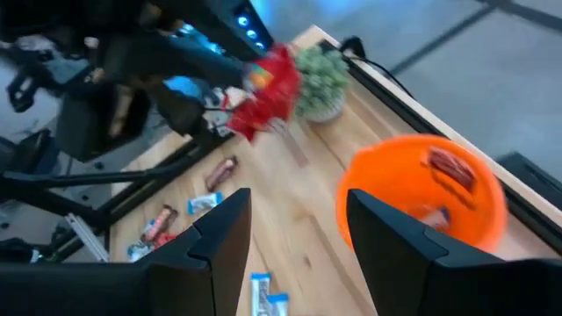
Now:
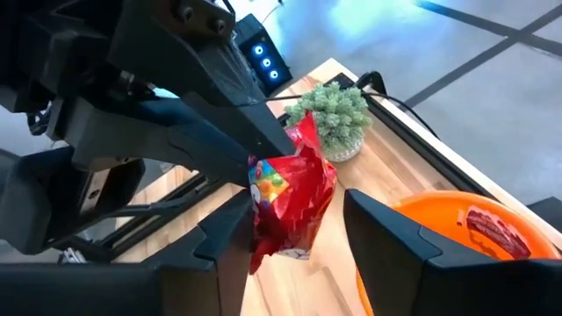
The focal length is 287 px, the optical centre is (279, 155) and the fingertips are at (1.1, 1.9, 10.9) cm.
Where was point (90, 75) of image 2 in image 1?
[123, 14]
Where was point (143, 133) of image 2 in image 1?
[167, 55]
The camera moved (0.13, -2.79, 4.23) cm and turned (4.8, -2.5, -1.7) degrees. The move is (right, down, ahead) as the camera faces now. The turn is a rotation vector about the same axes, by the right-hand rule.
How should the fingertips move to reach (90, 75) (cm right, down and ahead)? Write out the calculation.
Same point in image 1: (123, 14)
Lens distortion: small
Corrected for the turn = (123, 14) rotated by (-4.8, 2.5, 1.7) degrees = (148, 41)
Parallax in x = 148 - 90 = 58 px
Pixels from centre = 148 - 279 = -131 px
Depth = (focal length * move right - pixels from centre * move ahead) / parallax = (287 * 0.13 - (-131) * 4.23) / 58 = (37.31 - (-554.13)) / 58 = 591.44 / 58 = 10.2 cm
Right of the camera = (x - centre x) * depth / focal length = (90 - 279) * 10.2 / 287 = -6.7 cm
Down from the camera = (y - centre y) * depth / focal length = (75 - 155) * 10.2 / 287 = -2.8 cm
Offset = (right, down, depth) - fingertips = (-6.7, -2.8, 10.2) - (1.1, 1.9, 10.9) = (-7.8, -4.7, -0.7) cm
Between the fingers? no
